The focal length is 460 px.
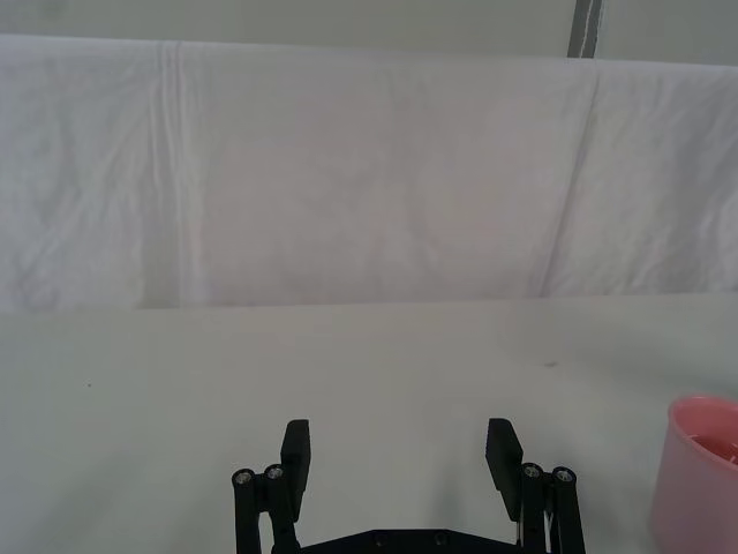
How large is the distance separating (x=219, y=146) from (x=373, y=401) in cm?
33.6

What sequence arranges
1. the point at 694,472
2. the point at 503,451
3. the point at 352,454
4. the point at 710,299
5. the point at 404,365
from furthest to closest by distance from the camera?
the point at 710,299, the point at 404,365, the point at 352,454, the point at 694,472, the point at 503,451

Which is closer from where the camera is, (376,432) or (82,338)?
(376,432)

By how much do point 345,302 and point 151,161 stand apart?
0.288 m

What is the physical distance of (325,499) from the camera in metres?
0.309

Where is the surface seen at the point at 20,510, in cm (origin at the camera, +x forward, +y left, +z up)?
(29.9, 23.2, -15.4)

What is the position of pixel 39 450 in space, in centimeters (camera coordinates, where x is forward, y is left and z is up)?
(34.5, 25.4, -13.2)

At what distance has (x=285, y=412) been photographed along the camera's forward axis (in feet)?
1.276

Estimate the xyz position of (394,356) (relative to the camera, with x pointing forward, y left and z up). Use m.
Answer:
(0.469, -0.022, -0.081)

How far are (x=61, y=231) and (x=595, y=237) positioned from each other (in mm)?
689

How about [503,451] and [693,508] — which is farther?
[693,508]

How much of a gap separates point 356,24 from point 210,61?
0.673ft

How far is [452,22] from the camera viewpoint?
0.597 meters

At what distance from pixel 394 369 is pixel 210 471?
0.621 feet

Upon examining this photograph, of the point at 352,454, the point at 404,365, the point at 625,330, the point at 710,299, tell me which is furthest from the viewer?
the point at 710,299

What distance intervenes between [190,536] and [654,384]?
415 mm

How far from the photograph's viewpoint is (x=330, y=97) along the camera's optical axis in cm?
51.2

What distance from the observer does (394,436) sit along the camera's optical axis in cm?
36.4

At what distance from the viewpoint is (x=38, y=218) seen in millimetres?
534

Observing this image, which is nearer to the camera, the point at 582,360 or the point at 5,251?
the point at 582,360

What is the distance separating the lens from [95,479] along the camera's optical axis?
0.320m

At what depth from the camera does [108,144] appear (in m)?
0.510

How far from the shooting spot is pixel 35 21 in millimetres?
525
